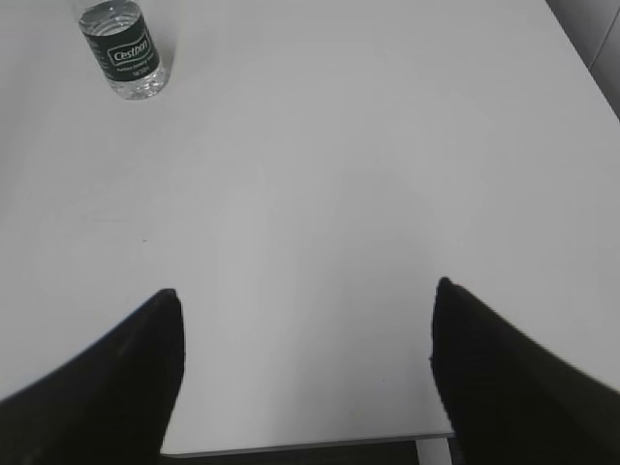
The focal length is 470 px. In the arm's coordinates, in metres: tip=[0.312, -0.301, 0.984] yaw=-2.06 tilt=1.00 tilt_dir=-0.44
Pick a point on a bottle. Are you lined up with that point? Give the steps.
Bottle: pixel (112, 24)
Going straight down, the gripper lands at: (328, 437)
Offset right in the image ≈ -0.182 m
Offset up in the image ≈ 0.344 m
Image right, in the arm's axes = (cos(yaw), sin(yaw)) = (cos(-2.06), sin(-2.06)) = (-0.470, -0.883)
Image up, in the arm's axes = (-sin(yaw), cos(yaw)) = (0.883, -0.470)
Move = offset right · image right + offset up · image up = -0.182 · (-0.470, -0.883) + 0.344 · (0.883, -0.470) = (0.389, -0.001) m
Target = tip + move = (0.312, -0.301) + (0.389, -0.001) = (0.701, -0.302) m
Distance to move = √(0.389² + (-0.001)²) = 0.389 m
Lined up (within 0.02 m)? 0.389 ≥ 0.02, so no
